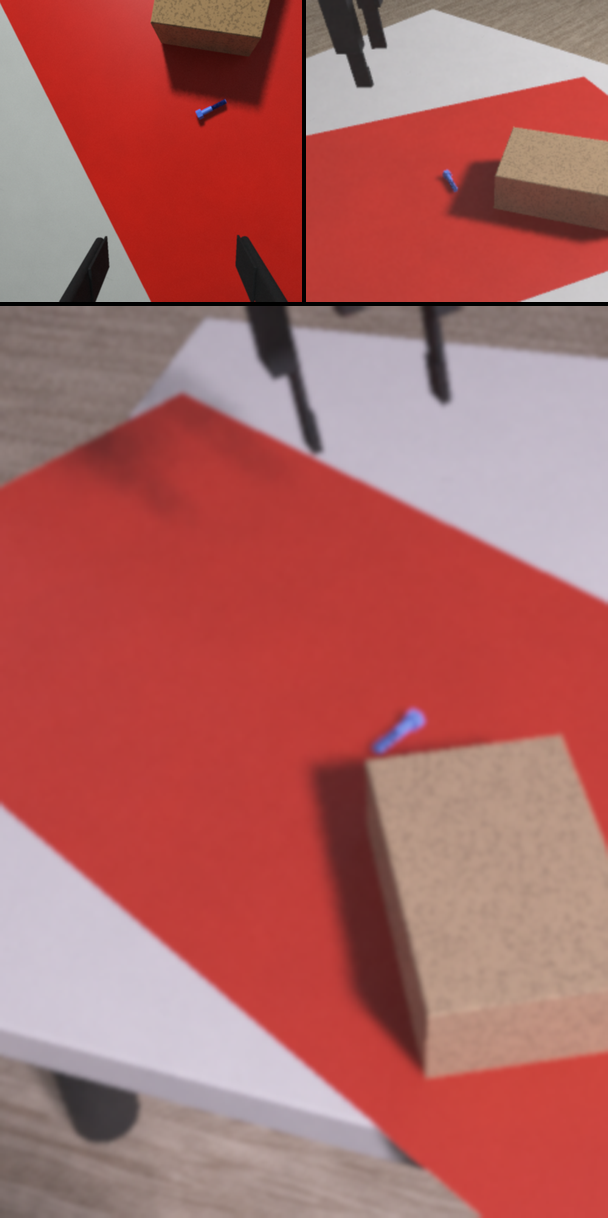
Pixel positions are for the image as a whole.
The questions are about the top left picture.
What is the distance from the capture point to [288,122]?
21.7 centimetres

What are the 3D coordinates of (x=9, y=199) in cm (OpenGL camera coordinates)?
(-19.6, -6.8, -31.8)

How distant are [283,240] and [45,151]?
1.028ft

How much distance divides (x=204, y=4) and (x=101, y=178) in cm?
21.8

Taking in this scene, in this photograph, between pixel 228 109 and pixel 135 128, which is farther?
pixel 135 128

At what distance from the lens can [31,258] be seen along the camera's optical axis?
321mm

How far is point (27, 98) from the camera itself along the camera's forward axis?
0.291m

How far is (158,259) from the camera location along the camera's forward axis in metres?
0.273

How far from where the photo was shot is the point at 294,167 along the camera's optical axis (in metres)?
0.220

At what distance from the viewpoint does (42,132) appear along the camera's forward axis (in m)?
0.291

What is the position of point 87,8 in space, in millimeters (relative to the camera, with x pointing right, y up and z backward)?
(-74, 166, -257)

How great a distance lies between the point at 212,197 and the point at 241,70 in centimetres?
14.7

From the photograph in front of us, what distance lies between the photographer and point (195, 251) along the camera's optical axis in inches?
10.22

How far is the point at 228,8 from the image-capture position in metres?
0.175

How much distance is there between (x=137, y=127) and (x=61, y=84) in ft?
0.360
